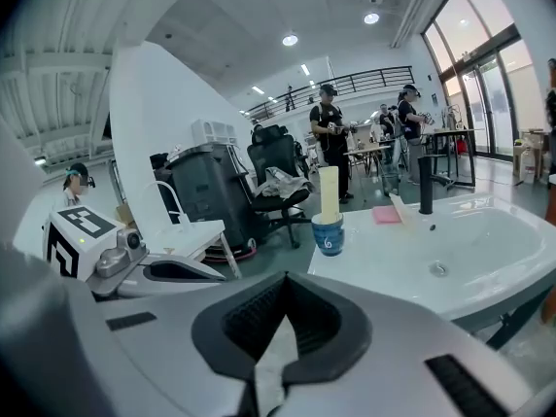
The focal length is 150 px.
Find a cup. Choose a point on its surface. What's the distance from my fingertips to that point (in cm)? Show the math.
Where the fingertips would meet: pixel (281, 271), depth ≈ 10.7 cm
Cup: pixel (329, 236), depth ≈ 30.4 cm
Forward = object depth - fingertip depth = 30.4 - 10.7 = 19.7 cm
Right of the fingertips ≈ 9.0 cm
Down from the fingertips ≈ 2.1 cm
Straight-line distance = √(forward² + right² + down²) = √(19.7² + 9.0² + 2.1²) = 21.8 cm
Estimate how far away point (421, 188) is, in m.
0.358
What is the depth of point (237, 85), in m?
4.654
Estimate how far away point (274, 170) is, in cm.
144.4
